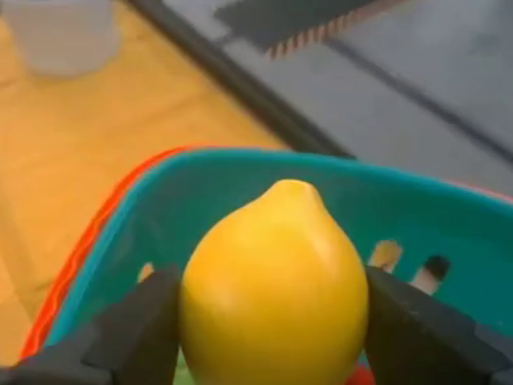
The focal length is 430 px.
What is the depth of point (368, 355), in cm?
9.4
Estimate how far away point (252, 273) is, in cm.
8.4
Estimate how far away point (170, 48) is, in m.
0.441
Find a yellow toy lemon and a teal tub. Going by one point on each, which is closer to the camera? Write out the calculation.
Yellow toy lemon: pixel (274, 325), depth ≈ 8.3 cm
Teal tub: pixel (492, 270), depth ≈ 21.7 cm
Compare the depths: 8.3 < 21.7
Answer: yellow toy lemon
